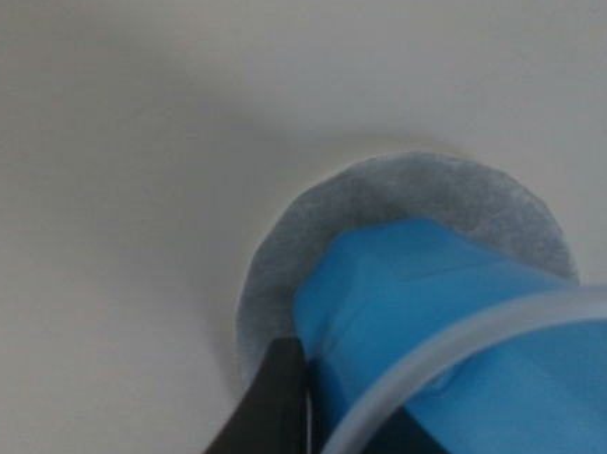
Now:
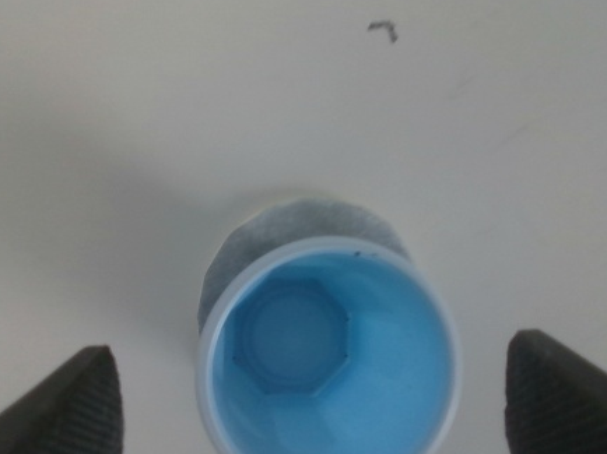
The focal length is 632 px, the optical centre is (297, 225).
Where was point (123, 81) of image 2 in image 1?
out of view
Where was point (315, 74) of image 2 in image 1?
out of view
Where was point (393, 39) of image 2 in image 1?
out of view
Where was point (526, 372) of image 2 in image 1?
on the gripper
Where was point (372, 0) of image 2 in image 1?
out of view
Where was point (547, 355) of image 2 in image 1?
on the gripper
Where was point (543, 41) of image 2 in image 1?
out of view
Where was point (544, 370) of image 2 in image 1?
on the gripper
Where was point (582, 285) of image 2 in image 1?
out of view
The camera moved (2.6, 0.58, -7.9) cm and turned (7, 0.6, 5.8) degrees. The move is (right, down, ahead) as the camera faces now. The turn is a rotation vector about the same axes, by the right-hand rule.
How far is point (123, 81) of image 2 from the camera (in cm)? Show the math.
Same point in image 1: out of view, so can't triangulate
Depth ≈ 25.2 cm
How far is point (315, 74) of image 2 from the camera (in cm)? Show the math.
Same point in image 1: out of view, so can't triangulate
Depth ≈ 26.6 cm
